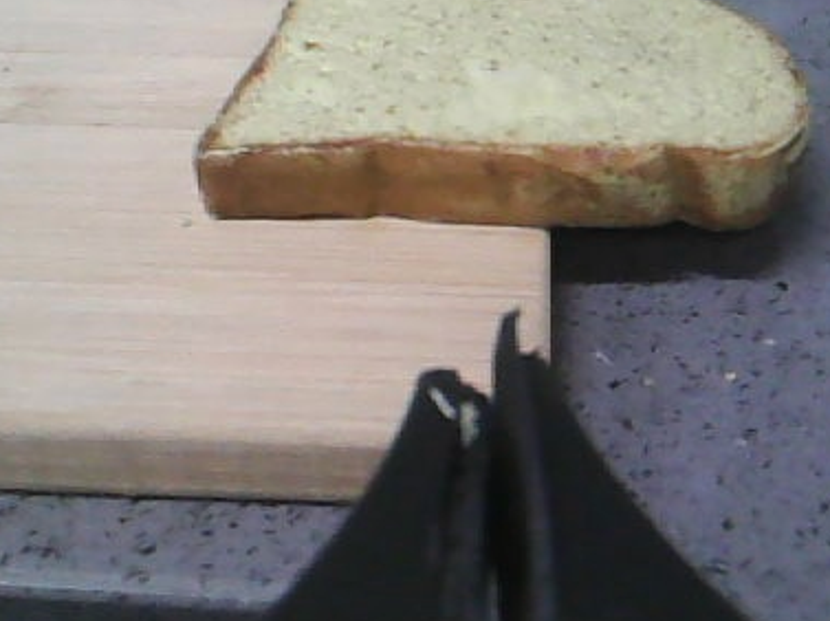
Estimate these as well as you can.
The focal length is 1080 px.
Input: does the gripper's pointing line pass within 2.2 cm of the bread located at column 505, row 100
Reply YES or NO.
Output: YES.
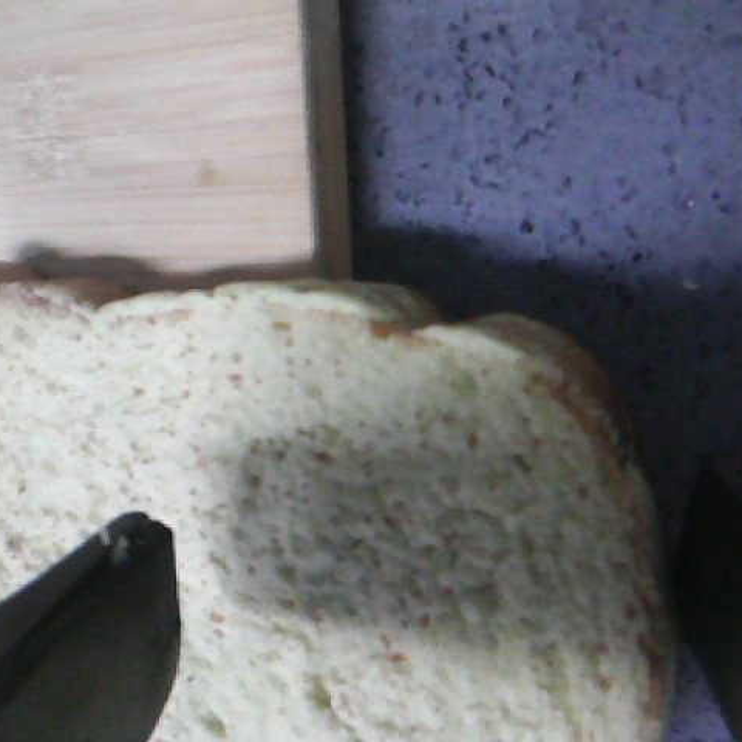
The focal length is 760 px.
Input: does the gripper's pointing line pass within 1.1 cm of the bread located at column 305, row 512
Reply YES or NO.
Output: NO.
